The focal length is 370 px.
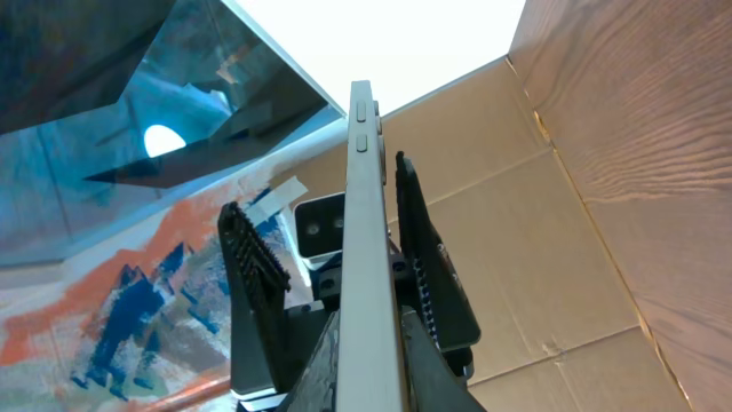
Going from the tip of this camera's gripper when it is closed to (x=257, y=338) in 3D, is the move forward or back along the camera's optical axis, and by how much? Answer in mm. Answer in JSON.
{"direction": "forward", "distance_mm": 57}

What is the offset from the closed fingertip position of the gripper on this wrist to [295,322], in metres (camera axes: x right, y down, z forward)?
(-0.034, 0.026, 0.097)

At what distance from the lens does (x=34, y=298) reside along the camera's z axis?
1016 mm

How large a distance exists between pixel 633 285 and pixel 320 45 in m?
0.695

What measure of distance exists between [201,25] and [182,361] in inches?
30.97

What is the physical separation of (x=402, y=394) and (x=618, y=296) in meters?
0.841

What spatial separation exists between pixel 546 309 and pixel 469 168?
328mm

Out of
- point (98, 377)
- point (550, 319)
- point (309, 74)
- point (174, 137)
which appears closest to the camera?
point (309, 74)

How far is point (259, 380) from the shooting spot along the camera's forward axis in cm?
14.9

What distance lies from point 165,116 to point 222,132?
125 mm

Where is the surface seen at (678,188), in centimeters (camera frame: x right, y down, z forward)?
(36.5, -1.8, 42.4)

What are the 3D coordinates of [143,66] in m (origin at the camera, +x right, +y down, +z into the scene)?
(-0.307, -0.193, 0.516)

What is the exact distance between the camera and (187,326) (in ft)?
2.977

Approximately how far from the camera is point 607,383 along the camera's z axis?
0.725m

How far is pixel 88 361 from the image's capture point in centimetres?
97.1

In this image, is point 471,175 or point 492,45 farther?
point 471,175

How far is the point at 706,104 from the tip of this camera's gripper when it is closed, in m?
0.412

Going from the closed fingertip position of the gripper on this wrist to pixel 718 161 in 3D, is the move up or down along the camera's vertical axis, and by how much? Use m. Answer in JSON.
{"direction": "up", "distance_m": 0.075}

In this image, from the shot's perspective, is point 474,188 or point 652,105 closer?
point 652,105

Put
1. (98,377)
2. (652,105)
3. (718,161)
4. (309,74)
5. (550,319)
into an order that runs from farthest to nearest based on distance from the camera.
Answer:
(98,377) → (550,319) → (309,74) → (652,105) → (718,161)

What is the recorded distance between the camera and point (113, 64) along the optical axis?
1.620ft

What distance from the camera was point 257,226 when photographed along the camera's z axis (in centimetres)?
89.6

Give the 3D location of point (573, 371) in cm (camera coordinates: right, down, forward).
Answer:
(42.4, 33.6, 73.9)

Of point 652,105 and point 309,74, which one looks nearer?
point 652,105

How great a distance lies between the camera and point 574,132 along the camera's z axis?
632mm

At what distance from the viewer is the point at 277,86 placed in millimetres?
671

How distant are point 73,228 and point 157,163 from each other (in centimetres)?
32.9
